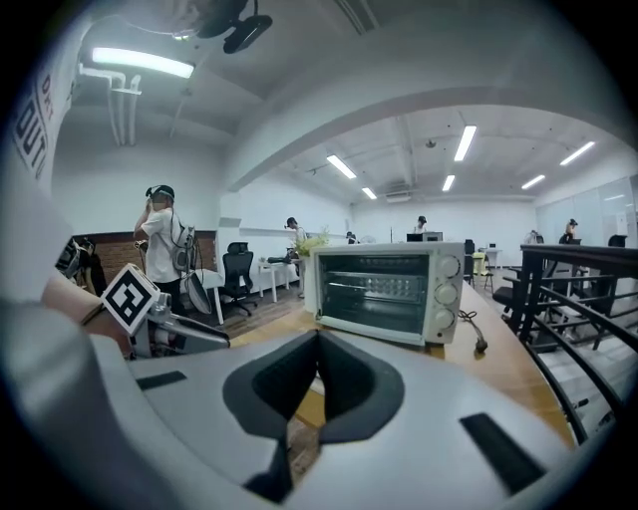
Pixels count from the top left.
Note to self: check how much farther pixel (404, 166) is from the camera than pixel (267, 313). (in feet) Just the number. 4.9
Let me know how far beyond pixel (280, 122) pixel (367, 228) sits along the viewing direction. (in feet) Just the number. 14.0
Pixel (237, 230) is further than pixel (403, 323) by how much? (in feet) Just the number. 7.4
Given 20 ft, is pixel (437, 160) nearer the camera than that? Yes
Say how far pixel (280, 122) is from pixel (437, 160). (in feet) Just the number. 14.0
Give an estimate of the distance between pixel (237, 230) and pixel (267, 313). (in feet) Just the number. 5.4
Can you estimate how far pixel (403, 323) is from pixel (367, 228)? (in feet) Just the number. 18.6
